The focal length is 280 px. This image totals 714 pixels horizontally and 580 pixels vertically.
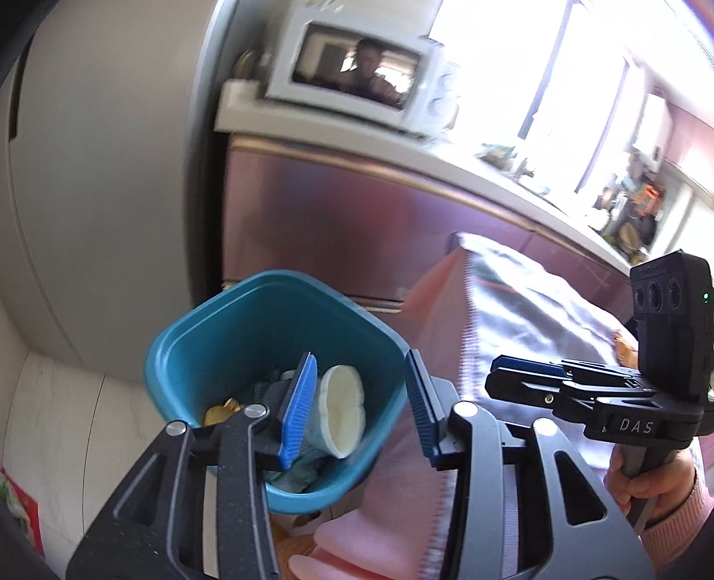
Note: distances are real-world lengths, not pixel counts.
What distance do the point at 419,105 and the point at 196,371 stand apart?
2.196ft

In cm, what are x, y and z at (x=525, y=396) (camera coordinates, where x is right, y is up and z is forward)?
(9.3, -6.1, 12.6)

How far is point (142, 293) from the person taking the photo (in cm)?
41.3

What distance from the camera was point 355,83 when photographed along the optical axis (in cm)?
50.2

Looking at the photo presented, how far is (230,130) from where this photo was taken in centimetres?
35.5

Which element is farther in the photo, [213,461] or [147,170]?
[147,170]

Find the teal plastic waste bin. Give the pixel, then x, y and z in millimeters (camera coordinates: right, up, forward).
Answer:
(250, 330), at (-126, -48, 293)

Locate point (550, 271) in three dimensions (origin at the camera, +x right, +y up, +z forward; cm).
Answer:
(60.8, 5.5, 73.0)

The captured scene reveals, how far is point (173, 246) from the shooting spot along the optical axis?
0.38 meters

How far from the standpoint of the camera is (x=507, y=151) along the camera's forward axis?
91.1cm

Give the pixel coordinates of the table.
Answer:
(303,541)

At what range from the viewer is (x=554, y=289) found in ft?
1.10

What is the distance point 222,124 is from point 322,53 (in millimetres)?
311

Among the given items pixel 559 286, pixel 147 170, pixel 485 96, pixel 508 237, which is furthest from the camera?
pixel 485 96

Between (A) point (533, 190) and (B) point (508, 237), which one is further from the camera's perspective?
(A) point (533, 190)

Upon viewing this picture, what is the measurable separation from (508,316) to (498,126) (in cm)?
107.6

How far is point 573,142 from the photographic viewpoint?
1.12 metres

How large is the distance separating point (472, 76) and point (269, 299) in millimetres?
1272

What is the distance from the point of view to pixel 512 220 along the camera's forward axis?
57.8cm

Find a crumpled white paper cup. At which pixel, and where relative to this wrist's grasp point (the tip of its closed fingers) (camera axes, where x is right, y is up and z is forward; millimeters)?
(341,412), offset (-19, -85, 115)
